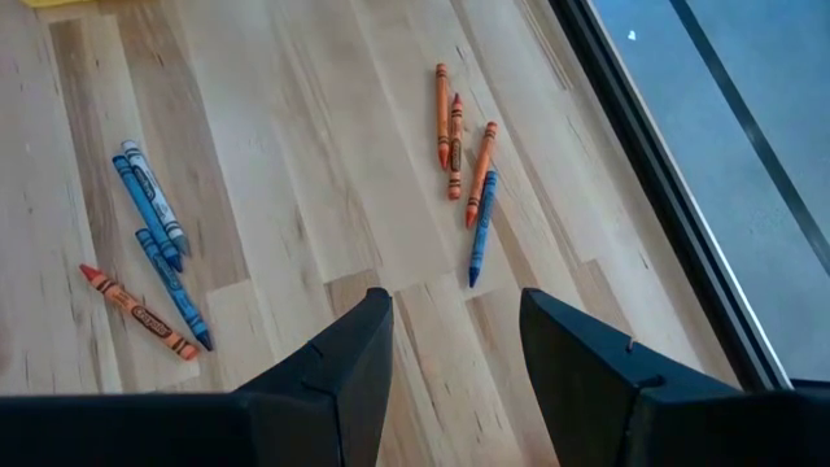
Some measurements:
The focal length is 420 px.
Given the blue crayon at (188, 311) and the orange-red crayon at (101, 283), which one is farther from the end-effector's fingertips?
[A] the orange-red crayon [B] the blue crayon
A

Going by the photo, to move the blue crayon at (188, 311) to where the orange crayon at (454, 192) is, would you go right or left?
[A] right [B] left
A

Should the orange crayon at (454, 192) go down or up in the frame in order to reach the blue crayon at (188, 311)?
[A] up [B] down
B

